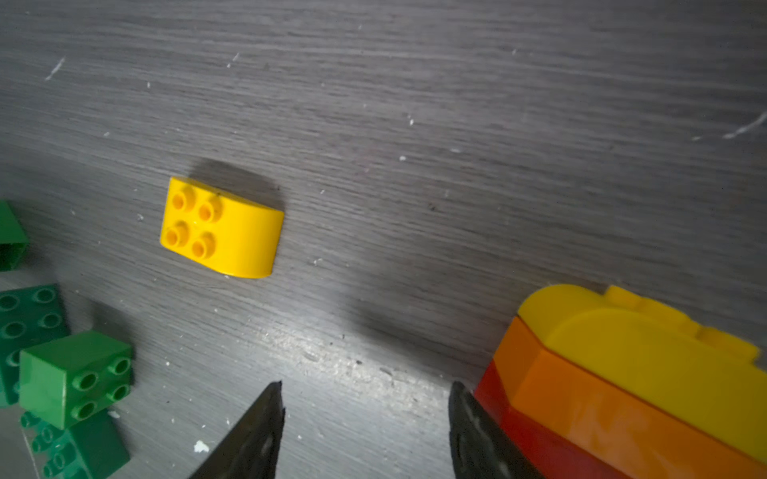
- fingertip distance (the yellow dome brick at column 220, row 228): 91 mm
